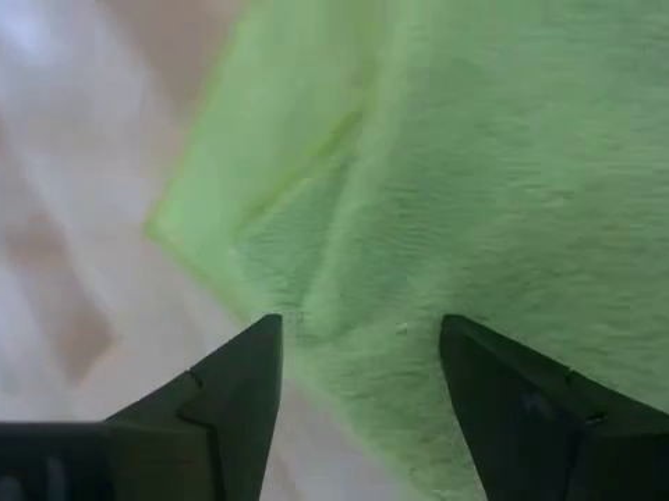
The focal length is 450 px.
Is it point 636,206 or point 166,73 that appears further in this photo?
point 166,73

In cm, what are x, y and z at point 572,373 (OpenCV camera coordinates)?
(3.9, 2.0, 7.4)

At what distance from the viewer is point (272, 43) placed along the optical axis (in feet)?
0.457

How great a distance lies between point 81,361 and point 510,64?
20.4 cm

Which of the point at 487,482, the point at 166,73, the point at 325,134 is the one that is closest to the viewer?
the point at 487,482

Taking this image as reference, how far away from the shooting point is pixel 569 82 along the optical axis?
0.337 ft

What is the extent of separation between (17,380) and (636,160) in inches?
10.98

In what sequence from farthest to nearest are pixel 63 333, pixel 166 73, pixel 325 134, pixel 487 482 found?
pixel 63 333 → pixel 166 73 → pixel 325 134 → pixel 487 482

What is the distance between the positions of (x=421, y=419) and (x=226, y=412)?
76 mm

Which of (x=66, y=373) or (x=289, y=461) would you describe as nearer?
(x=289, y=461)

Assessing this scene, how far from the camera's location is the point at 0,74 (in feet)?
0.706

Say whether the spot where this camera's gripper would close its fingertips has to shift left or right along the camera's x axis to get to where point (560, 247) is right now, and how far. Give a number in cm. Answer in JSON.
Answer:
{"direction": "right", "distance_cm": 4.5}

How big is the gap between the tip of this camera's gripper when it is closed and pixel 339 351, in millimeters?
27

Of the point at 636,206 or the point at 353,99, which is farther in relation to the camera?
the point at 353,99

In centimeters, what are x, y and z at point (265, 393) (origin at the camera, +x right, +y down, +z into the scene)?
(-1.3, 2.7, 8.4)

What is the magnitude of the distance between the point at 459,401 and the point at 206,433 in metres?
0.059

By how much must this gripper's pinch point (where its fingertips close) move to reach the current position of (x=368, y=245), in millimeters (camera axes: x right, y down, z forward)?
(3, -21, 17)

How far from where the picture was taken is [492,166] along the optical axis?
11.1 centimetres

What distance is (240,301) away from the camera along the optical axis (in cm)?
15.2

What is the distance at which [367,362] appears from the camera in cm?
13.0

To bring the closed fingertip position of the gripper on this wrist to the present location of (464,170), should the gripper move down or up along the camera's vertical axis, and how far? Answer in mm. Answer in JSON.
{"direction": "up", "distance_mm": 39}

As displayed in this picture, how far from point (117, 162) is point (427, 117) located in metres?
0.126

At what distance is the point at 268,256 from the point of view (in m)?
0.144

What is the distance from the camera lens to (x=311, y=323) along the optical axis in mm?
137

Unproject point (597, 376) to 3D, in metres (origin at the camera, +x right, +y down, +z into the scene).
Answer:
(0.060, 0.029, 0.104)

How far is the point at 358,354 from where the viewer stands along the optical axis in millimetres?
131
